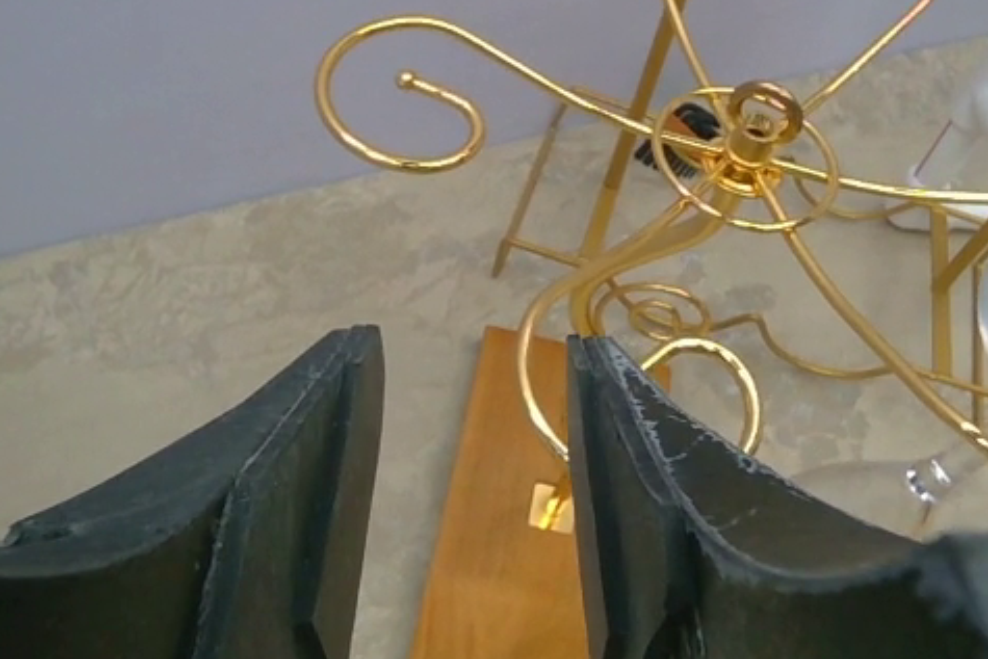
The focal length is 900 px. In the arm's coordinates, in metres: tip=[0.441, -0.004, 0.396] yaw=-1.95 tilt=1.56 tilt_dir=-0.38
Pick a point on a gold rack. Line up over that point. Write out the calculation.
Gold rack: at (747, 167)
Where the gripper would land: below the image
Error right in the image ≈ 0.084 m
Error up in the image ≈ 0.103 m
Image right, in the arm's axes = (cos(yaw), sin(yaw)) = (cos(-1.95), sin(-1.95)) = (-0.370, -0.929)
Image up, in the arm's axes = (-sin(yaw), cos(yaw)) = (0.929, -0.370)
Move = error right × image right + error up × image up = 0.084 × (-0.370, -0.929) + 0.103 × (0.929, -0.370) = (0.065, -0.116) m
Target = tip + move = (0.441, -0.004) + (0.065, -0.116) = (0.506, -0.120) m
Distance to move = √(0.065² + (-0.116)²) = 0.133 m
Already lined up (within 0.02 m)? 0.133 ≥ 0.02, so no
